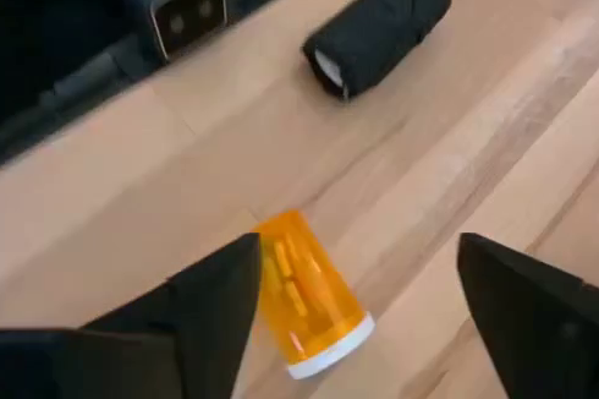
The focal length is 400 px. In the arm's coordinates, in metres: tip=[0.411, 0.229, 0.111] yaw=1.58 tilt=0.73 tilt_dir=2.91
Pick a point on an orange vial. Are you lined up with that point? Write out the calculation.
Orange vial: at (308, 287)
Going straight down, the gripper lands at: (309, 275)
Offset right in the image: about 0.000 m
Offset up in the image: about -0.005 m
Image right, in the arm's axes = (cos(yaw), sin(yaw)) = (cos(1.58), sin(1.58)) = (-0.009, 1.000)
Image up, in the arm's axes = (-sin(yaw), cos(yaw)) = (-1.000, -0.009)
Move = offset right * image right + offset up * image up = 0.000 * (-0.009, 1.000) + (-0.005) * (-1.000, -0.009) = (0.005, 0.000) m
Goal = tip + move = (0.411, 0.229) + (0.005, 0.000) = (0.416, 0.229) m
Distance to move = sqrt(0.005^2 + 0.000^2) = 0.005 m
Lined up (within 0.02 m)? 0.005 < 0.02, so yes
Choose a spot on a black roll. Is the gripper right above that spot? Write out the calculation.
Black roll: at (379, 26)
Going straight down, the gripper lands at: (309, 275)
Offset right in the image: about 0.039 m
Offset up in the image: about 0.145 m
Image right, in the arm's axes = (cos(yaw), sin(yaw)) = (cos(1.58), sin(1.58)) = (-0.009, 1.000)
Image up, in the arm's axes = (-sin(yaw), cos(yaw)) = (-1.000, -0.009)
Move = offset right * image right + offset up * image up = 0.039 * (-0.009, 1.000) + 0.145 * (-1.000, -0.009) = (-0.145, 0.038) m
Goal = tip + move = (0.411, 0.229) + (-0.145, 0.038) = (0.266, 0.267) m
Distance to move = sqrt((-0.145)^2 + 0.038^2) = 0.150 m
Lined up (within 0.02 m)? 0.150 >= 0.02, so no
